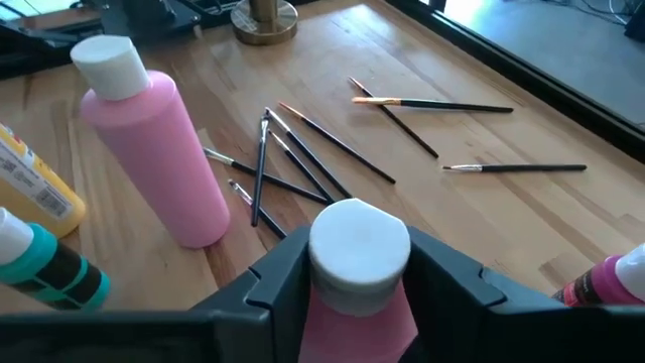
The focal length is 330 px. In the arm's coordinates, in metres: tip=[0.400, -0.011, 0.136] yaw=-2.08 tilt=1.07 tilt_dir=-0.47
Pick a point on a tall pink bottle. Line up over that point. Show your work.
Tall pink bottle: pixel (133, 109)
Where the gripper would land: (360, 236)
Gap right in the image ≈ -0.111 m
Gap up in the image ≈ 0.079 m
Image right, in the arm's axes = (cos(yaw), sin(yaw)) = (cos(-2.08), sin(-2.08)) = (-0.487, -0.873)
Image up, in the arm's axes = (-sin(yaw), cos(yaw)) = (0.873, -0.487)
Move = gap right × image right + gap up × image up = -0.111 × (-0.487, -0.873) + 0.079 × (0.873, -0.487) = (0.123, 0.058) m
Target = tip + move = (0.400, -0.011) + (0.123, 0.058) = (0.523, 0.047) m
Distance to move = √(0.123² + 0.058²) = 0.136 m
Lined up to begin with (within 0.02 m)? 0.136 ≥ 0.02, so no
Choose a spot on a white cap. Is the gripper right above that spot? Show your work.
White cap: pixel (106, 58)
Where the gripper would land: (360, 236)
Gap right in the image ≈ -0.114 m
Gap up in the image ≈ 0.084 m
Image right, in the arm's axes = (cos(yaw), sin(yaw)) = (cos(-2.08), sin(-2.08)) = (-0.487, -0.873)
Image up, in the arm's axes = (-sin(yaw), cos(yaw)) = (0.873, -0.487)
Move = gap right × image right + gap up × image up = -0.114 × (-0.487, -0.873) + 0.084 × (0.873, -0.487) = (0.129, 0.059) m
Target = tip + move = (0.400, -0.011) + (0.129, 0.059) = (0.529, 0.048) m
Distance to move = √(0.129² + 0.059²) = 0.142 m
Lined up (within 0.02 m)? 0.142 ≥ 0.02, so no
